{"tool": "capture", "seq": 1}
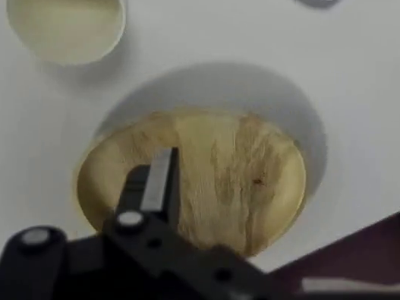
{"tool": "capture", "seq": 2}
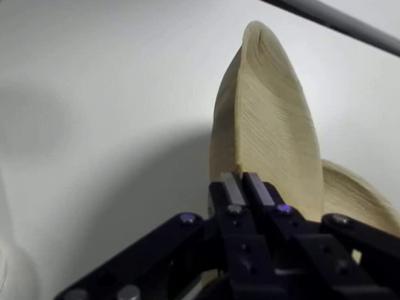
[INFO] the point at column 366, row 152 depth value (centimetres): 42
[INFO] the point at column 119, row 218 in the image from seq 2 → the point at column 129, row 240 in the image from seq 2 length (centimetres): 2
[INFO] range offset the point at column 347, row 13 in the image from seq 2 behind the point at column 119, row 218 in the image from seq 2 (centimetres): 14
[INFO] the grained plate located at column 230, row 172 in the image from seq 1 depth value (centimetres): 57
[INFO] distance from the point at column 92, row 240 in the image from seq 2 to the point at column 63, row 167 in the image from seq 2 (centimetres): 8
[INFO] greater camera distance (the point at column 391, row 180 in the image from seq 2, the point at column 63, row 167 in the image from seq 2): point at column 391, row 180 in the image from seq 2
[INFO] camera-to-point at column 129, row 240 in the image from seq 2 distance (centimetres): 32
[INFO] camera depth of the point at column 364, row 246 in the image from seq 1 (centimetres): 75
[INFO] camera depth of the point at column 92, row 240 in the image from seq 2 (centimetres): 31
